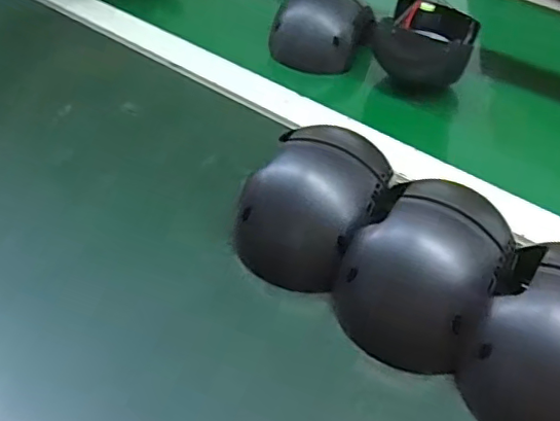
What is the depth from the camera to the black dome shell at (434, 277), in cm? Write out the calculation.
Opposite edges: (466, 187), (376, 360)
Physical span across the line of sight ≈ 11.9 cm
Span in the image = √((466 − 376)² + (360 − 187)²) = 195 px
Focal length ≈ 590 px
Distance = focal length × physical span / span in the image = 590 × 11.9 / 195 = 36.0 cm
